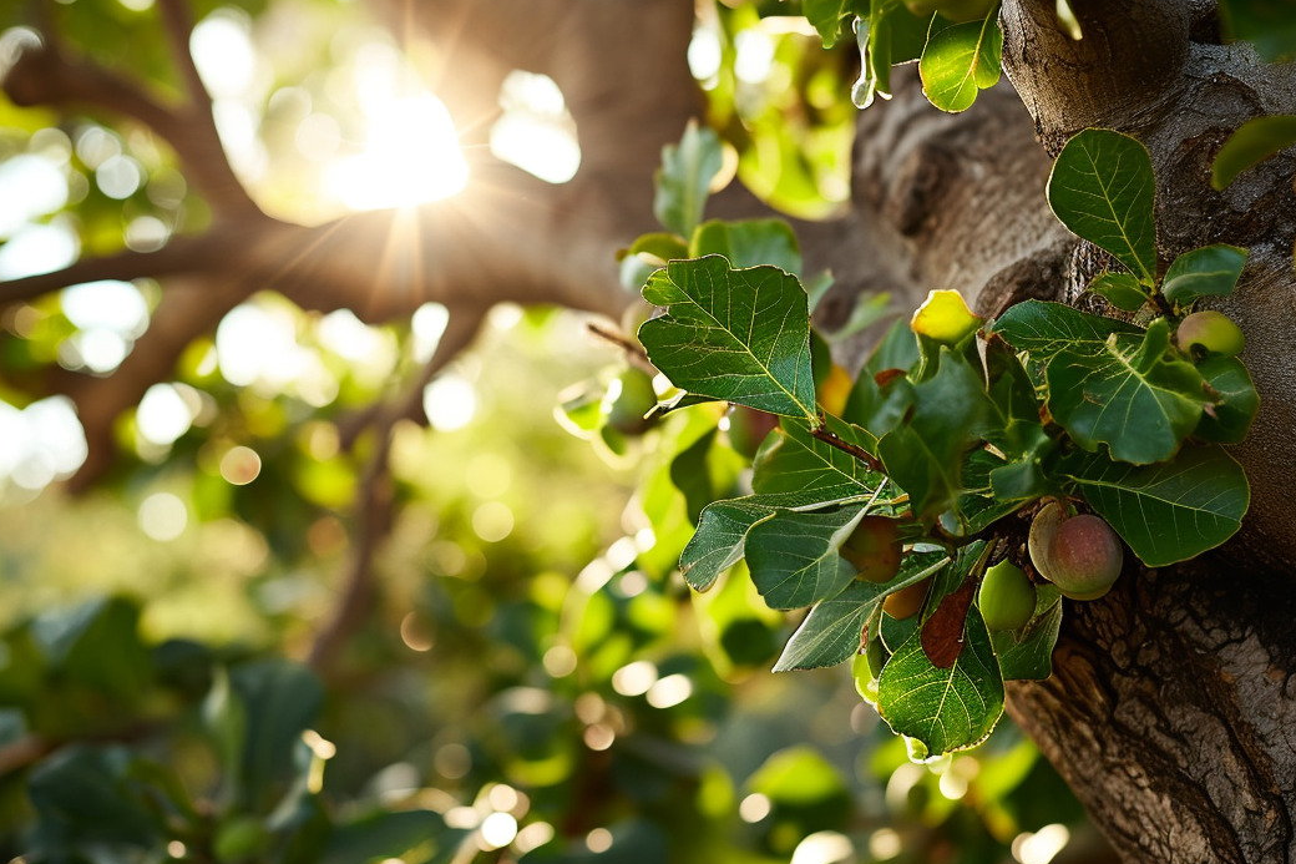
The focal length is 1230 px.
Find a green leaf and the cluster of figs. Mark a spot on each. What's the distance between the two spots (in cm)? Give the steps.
Green leaf: at (1165, 500), depth ≈ 53.9 cm
Cluster of figs: at (1003, 582), depth ≈ 56.3 cm
Gap across the image ≈ 7.6 cm
Depth gap = 56.3 - 53.9 = 2.4 cm
Distance = √(gap across the image² + depth gap²) = √(7.6² + 2.4²) = 8.0 cm
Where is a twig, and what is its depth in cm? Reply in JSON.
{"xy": [383, 493], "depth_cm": 168.8}
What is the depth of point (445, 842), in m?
1.100
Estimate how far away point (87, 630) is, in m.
1.280
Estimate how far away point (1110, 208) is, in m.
0.553
